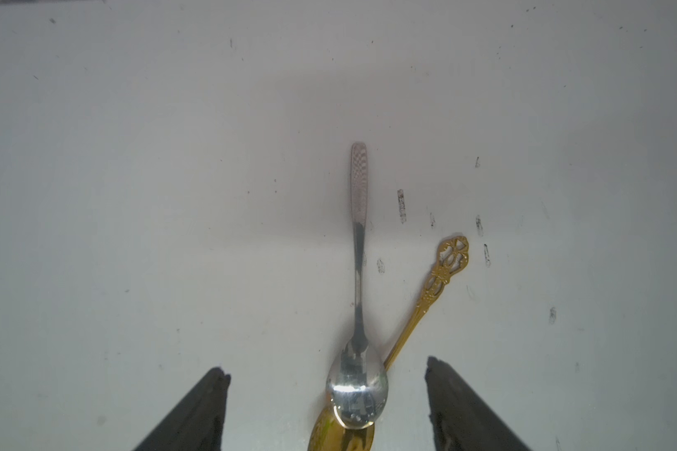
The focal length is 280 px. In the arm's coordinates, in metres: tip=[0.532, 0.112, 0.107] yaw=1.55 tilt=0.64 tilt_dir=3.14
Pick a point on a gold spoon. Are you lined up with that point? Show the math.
Gold spoon: at (332, 438)
Spot straight below the gripper: (311, 322)
Offset right in the picture ≈ 0.013 m
Offset up in the picture ≈ -0.063 m
Picture right, in the arm's axes = (cos(yaw), sin(yaw)) = (cos(1.55), sin(1.55)) = (0.021, 1.000)
Picture up, in the arm's axes = (-sin(yaw), cos(yaw)) = (-1.000, 0.021)
Move = offset right × picture right + offset up × picture up = 0.013 × (0.021, 1.000) + (-0.063) × (-1.000, 0.021) = (0.063, 0.012) m
Goal = tip + move = (0.532, 0.112) + (0.063, 0.012) = (0.595, 0.124) m
Distance to move = √(0.063² + 0.012²) = 0.064 m
Lined up (within 0.02 m)? 0.064 ≥ 0.02, so no
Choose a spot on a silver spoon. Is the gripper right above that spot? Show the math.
Silver spoon: at (357, 383)
Spot straight below the gripper: (311, 322)
Offset right in the picture ≈ 0.030 m
Offset up in the picture ≈ -0.034 m
Picture right, in the arm's axes = (cos(yaw), sin(yaw)) = (cos(1.55), sin(1.55)) = (0.021, 1.000)
Picture up, in the arm's axes = (-sin(yaw), cos(yaw)) = (-1.000, 0.021)
Move = offset right × picture right + offset up × picture up = 0.030 × (0.021, 1.000) + (-0.034) × (-1.000, 0.021) = (0.035, 0.029) m
Goal = tip + move = (0.532, 0.112) + (0.035, 0.029) = (0.567, 0.141) m
Distance to move = √(0.035² + 0.029²) = 0.045 m
Lined up (within 0.02 m)? 0.045 ≥ 0.02, so no
